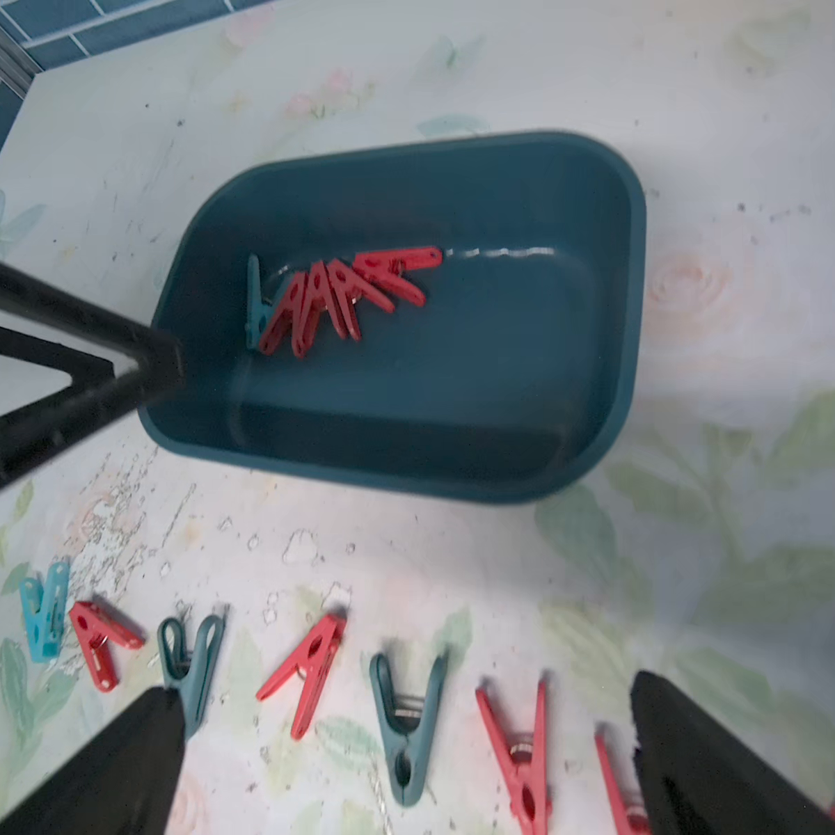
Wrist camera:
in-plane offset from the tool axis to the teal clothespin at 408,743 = 1cm to the right, then 12cm down.
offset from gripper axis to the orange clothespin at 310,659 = 4cm to the left, then 11cm down.
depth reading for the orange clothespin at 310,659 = 23cm.
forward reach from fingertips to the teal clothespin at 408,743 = 7cm.
